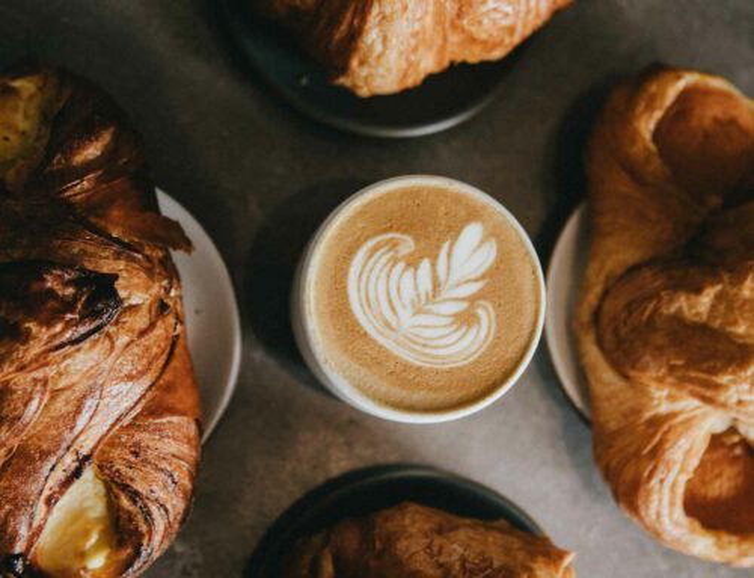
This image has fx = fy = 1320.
Distance of the point at [341, 255] from camera < 99 cm? Return a boolean.
=> True
Distance of the point at [264, 384] from camera < 100 cm? Return a boolean.
=> True
Distance of the coffee cup located at [418, 299] from camera < 90 cm? Return a boolean.
=> True
Distance of the white ceramic cup located at [309, 329] from camera < 100 cm? Return a boolean.
=> True
Distance of the point at [315, 402] from camera < 100 cm? Return a boolean.
=> True
Distance of the point at [692, 479] from camera < 30 cm? Return a boolean.
=> False
For the log: distance between the point at [692, 479] and the white ceramic cup located at [309, 329]?
=> 16.8 cm.
